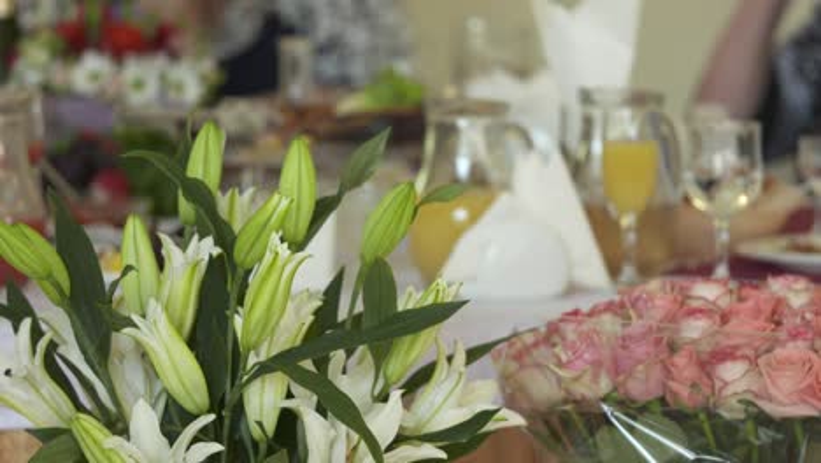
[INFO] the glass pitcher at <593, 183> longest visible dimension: 0.2 m
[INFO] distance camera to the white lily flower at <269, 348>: 1.8 m
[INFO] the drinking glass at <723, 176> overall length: 0.2 m
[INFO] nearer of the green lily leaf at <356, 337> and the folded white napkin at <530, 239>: The green lily leaf
